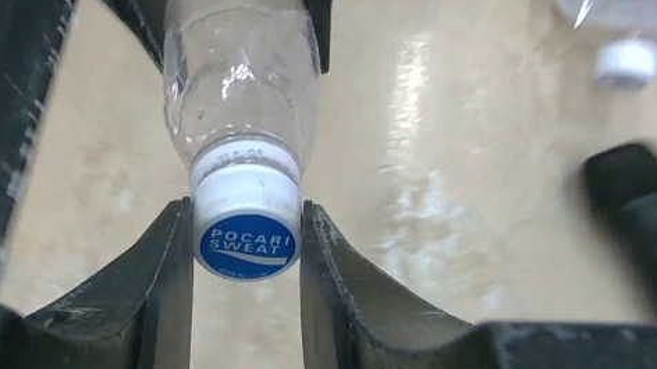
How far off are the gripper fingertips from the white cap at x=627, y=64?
Around 26.8 centimeters.

